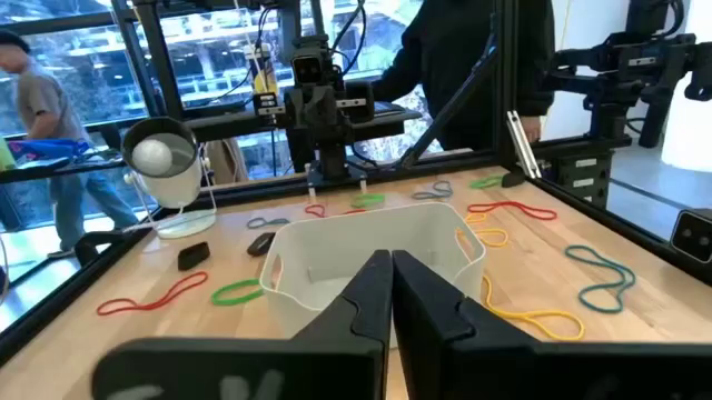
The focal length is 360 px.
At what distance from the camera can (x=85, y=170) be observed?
1363mm

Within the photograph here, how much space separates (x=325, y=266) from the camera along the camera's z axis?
426mm

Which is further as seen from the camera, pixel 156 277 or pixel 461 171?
pixel 461 171

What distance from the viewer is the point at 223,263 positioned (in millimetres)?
513

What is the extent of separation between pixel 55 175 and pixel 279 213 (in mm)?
1192

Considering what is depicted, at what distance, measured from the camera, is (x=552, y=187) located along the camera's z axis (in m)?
0.603

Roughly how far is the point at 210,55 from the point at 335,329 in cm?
294.3

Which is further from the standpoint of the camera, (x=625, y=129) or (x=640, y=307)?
(x=625, y=129)

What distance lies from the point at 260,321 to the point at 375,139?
2.534 ft

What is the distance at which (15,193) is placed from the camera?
280.3 centimetres

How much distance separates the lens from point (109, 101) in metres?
2.658

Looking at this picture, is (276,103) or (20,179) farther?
(20,179)

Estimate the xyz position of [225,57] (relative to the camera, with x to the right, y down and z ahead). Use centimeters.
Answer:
(-96.9, -106.9, 259.4)

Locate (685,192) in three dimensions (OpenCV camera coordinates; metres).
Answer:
(1.955, -0.071, 2.132)

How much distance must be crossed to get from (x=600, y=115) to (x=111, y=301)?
895mm

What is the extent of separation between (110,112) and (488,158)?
2.944m

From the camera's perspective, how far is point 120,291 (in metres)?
0.473

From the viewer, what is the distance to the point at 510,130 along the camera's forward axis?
693 mm

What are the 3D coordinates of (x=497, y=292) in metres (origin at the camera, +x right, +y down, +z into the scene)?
(0.144, 0.092, 0.374)

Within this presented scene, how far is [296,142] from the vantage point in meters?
1.062

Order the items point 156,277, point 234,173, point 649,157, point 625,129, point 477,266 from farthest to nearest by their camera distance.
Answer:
point 649,157 → point 234,173 → point 625,129 → point 156,277 → point 477,266

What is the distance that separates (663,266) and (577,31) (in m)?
2.276

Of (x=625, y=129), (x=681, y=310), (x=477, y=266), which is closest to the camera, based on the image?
(x=477, y=266)
